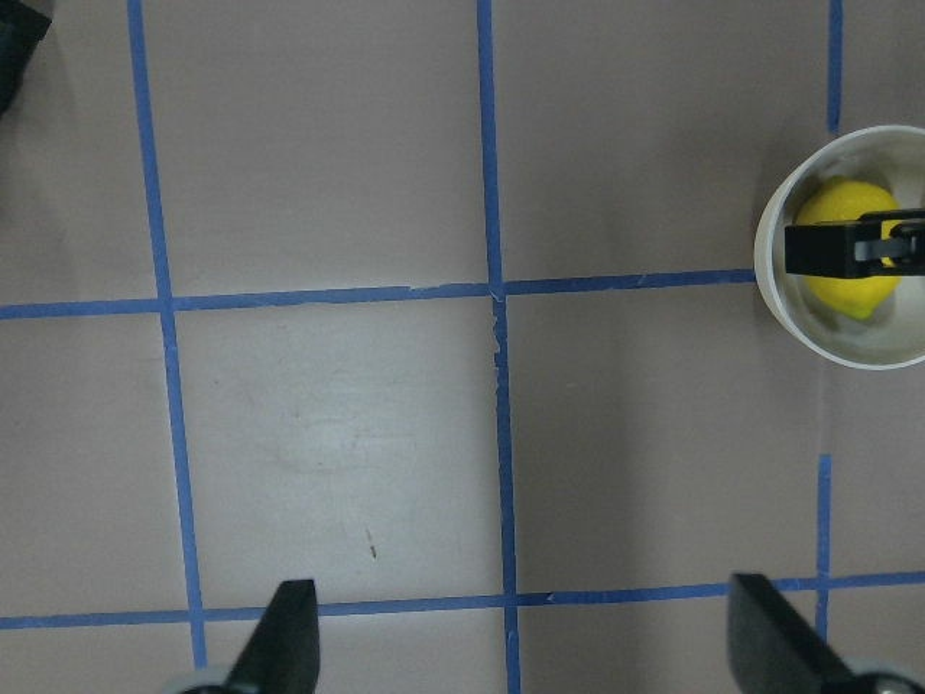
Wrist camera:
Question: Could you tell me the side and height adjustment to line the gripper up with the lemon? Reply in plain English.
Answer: Go 227 mm right and 123 mm up.

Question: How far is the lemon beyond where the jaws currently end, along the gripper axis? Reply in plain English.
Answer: That'd be 286 mm.

